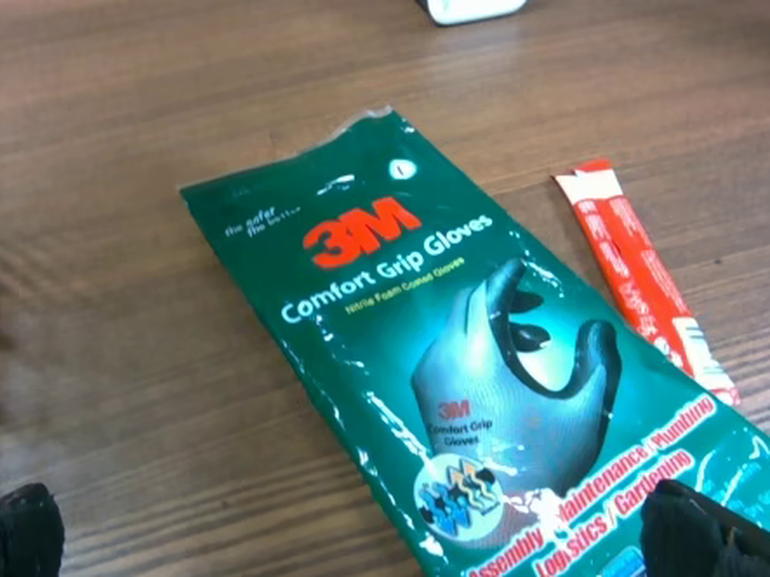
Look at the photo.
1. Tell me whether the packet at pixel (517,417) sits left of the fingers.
no
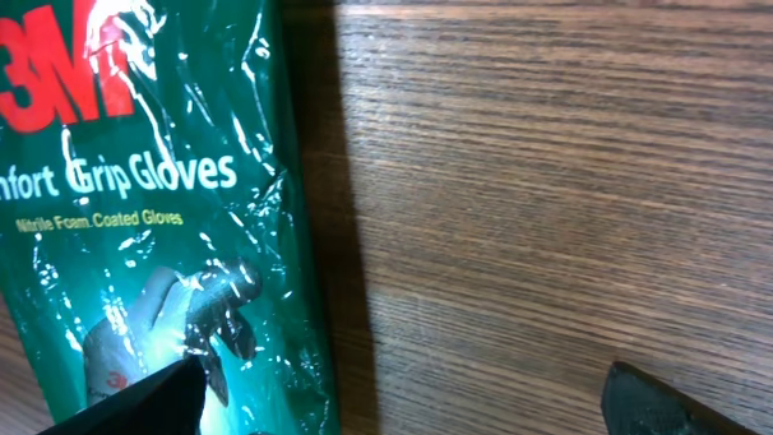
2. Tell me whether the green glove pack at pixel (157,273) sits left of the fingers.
yes
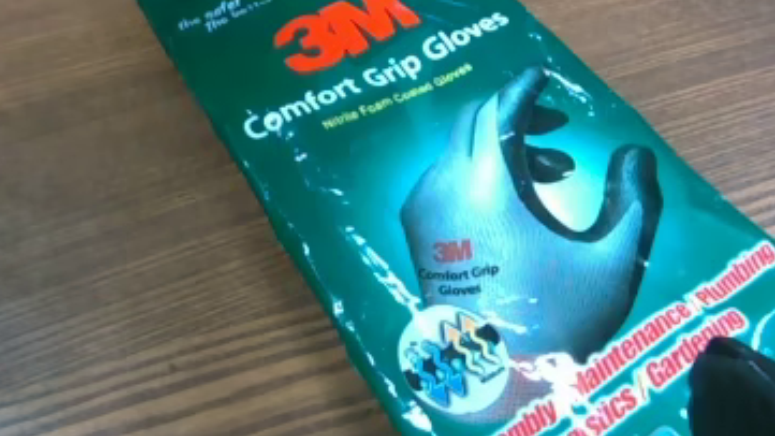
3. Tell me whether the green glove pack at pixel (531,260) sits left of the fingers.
no
